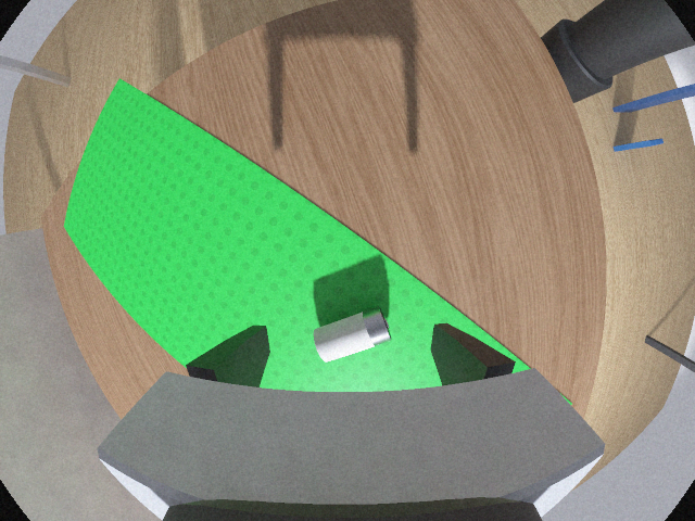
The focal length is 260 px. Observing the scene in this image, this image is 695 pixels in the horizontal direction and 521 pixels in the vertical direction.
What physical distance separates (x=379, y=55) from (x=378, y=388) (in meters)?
0.272

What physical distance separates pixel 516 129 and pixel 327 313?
0.701 ft

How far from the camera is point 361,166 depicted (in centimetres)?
16.9

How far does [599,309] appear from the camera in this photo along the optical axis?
0.182 meters

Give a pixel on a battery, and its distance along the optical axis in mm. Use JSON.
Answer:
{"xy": [352, 334], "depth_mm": 164}

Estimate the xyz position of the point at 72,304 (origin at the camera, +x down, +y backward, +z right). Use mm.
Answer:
(62, -206, -391)

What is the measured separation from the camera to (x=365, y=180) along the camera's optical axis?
0.171 m

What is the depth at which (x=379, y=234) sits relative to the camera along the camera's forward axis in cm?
17.7

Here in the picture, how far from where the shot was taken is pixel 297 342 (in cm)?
19.4

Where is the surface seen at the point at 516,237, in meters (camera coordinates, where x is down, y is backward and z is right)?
(-0.019, -0.174, 0.135)

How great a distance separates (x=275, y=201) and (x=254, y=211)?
0.017 meters

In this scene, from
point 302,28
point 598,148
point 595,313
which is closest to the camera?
point 302,28

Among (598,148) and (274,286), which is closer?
(274,286)

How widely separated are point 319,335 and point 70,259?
35.3 centimetres

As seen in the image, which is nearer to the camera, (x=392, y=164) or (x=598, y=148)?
(x=392, y=164)

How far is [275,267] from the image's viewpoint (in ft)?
0.601

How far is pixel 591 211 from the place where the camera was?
165 mm

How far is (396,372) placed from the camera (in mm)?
196
